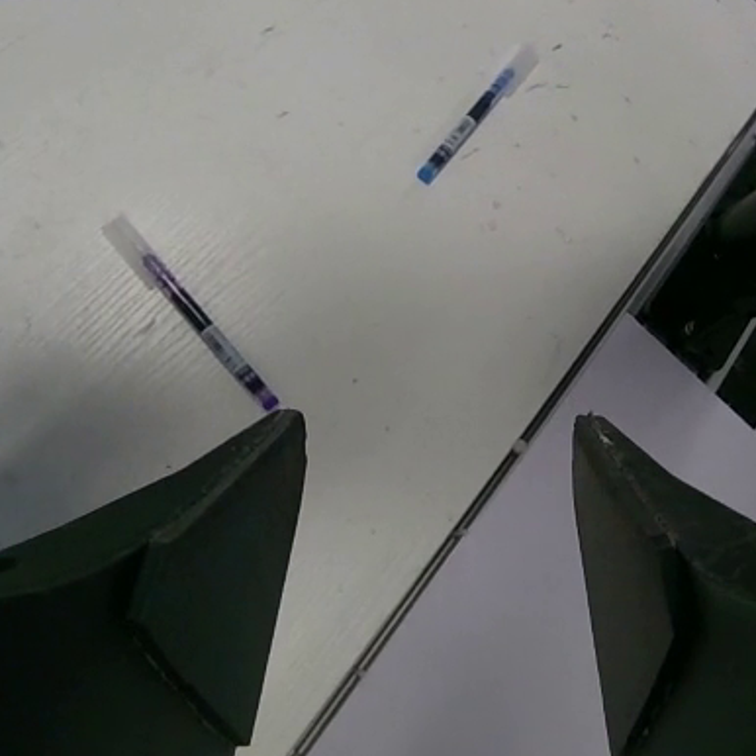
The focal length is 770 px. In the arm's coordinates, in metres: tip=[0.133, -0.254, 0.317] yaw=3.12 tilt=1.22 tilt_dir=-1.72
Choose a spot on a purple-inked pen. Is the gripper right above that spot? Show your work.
Purple-inked pen: at (136, 251)
Spot straight below the gripper: (265, 532)
Error right in the picture ≈ -0.086 m
Error up in the picture ≈ 0.153 m
Picture right, in the arm's axes = (cos(yaw), sin(yaw)) = (cos(3.12), sin(3.12)) = (-1.000, 0.022)
Picture up, in the arm's axes = (-sin(yaw), cos(yaw)) = (-0.022, -1.000)
Move = error right × picture right + error up × picture up = -0.086 × (-1.000, 0.022) + 0.153 × (-0.022, -1.000) = (0.083, -0.155) m
Goal = tip + move = (0.133, -0.254) + (0.083, -0.155) = (0.216, -0.409) m
Distance to move = √(0.083² + (-0.155)²) = 0.176 m
Lined up (within 0.02 m)? 0.176 ≥ 0.02, so no
